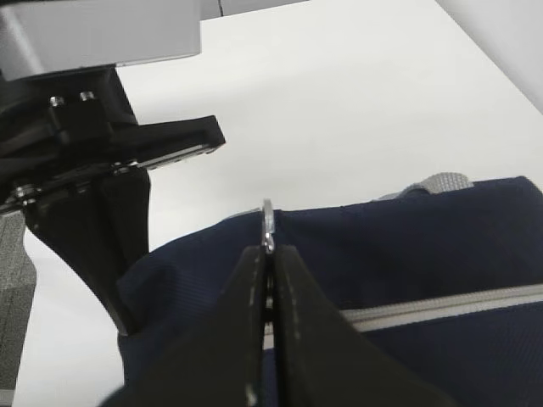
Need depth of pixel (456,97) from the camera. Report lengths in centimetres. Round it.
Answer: 56cm
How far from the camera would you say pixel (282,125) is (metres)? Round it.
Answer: 0.56m
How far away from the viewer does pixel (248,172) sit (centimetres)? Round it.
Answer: 50cm
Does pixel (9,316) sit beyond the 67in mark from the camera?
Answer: no
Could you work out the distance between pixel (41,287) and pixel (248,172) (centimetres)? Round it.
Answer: 25cm
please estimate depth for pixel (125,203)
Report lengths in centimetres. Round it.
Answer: 21cm
